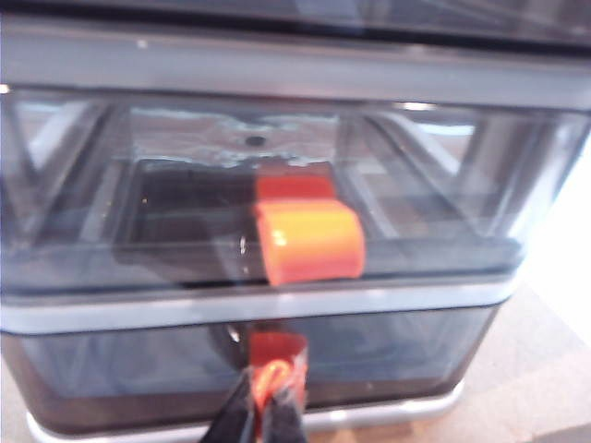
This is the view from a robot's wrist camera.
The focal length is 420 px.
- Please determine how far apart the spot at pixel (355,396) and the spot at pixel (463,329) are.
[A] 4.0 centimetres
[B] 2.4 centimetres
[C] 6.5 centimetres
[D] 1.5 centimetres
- A
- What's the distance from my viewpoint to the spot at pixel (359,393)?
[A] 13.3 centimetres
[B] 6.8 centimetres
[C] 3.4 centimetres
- A
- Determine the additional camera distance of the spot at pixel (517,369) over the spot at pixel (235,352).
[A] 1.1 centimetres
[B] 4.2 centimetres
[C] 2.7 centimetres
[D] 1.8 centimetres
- B
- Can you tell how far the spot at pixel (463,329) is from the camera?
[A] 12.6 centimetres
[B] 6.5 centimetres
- A
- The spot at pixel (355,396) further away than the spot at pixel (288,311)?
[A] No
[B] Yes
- B
